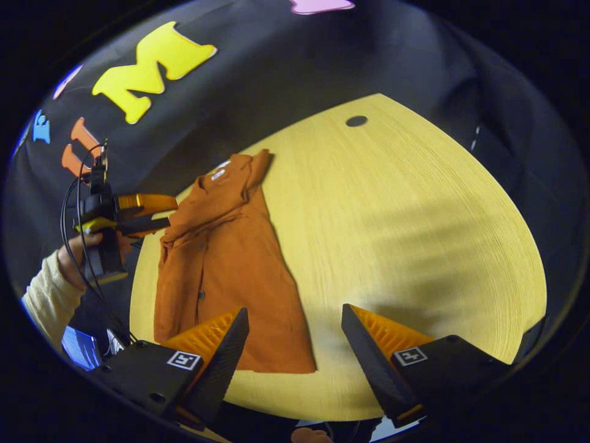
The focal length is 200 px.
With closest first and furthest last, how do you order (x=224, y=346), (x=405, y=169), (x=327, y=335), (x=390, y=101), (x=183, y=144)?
(x=224, y=346) < (x=327, y=335) < (x=405, y=169) < (x=390, y=101) < (x=183, y=144)

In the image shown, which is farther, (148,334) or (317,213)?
(148,334)

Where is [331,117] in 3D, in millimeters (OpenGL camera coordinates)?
(97, 313, -452)

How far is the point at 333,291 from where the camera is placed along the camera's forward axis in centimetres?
22.6

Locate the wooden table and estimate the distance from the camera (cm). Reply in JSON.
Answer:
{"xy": [404, 234], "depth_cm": 21.5}

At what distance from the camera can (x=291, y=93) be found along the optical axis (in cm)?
42.2

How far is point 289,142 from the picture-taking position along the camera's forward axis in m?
0.478

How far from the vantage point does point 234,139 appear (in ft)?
1.784

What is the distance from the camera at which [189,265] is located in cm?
39.7

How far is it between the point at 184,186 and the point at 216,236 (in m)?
0.437

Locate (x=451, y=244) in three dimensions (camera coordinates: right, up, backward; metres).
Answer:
(0.181, -0.029, -0.174)

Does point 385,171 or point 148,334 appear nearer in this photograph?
point 385,171

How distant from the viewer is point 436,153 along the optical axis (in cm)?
23.9

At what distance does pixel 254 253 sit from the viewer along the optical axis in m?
0.317

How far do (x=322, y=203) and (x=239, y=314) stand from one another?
230 mm

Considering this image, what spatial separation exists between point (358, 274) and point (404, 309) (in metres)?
0.075

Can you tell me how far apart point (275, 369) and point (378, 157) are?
39.8 cm

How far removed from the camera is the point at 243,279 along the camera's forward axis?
0.300 m
